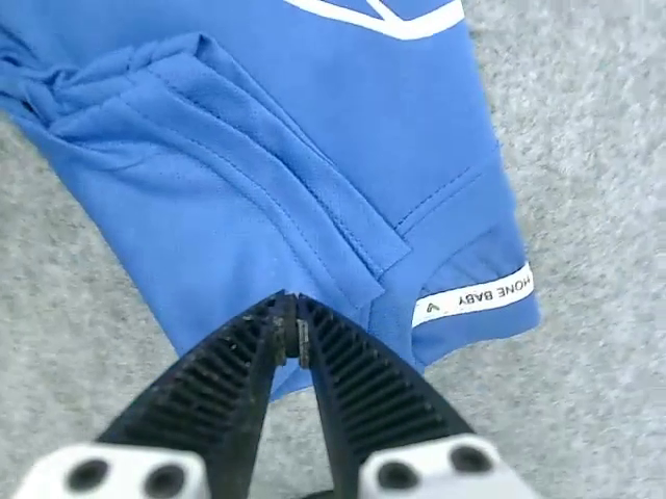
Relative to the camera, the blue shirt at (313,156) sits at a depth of 161 millimeters.
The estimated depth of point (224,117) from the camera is 160 millimeters.
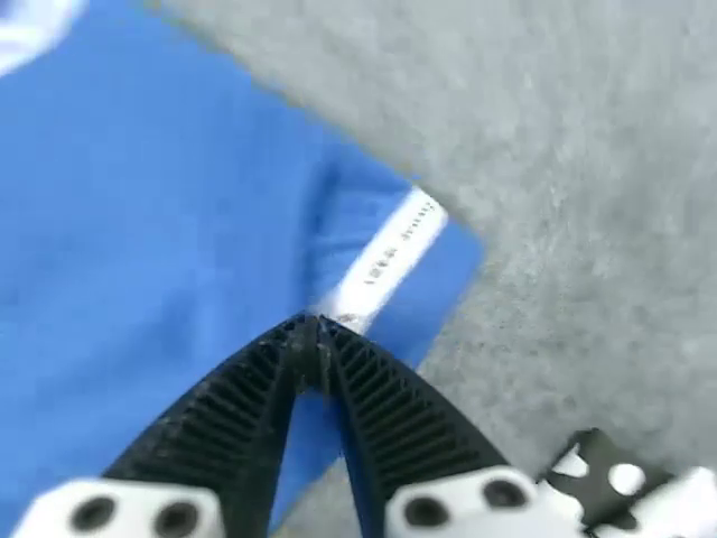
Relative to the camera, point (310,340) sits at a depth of 125 millimeters.
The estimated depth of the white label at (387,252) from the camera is 148 millimeters.
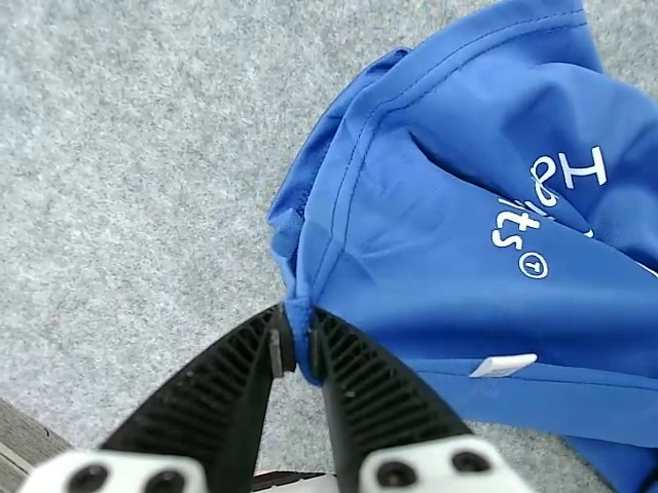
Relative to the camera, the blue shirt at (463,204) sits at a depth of 196 millimeters.
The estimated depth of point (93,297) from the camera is 237 millimeters.
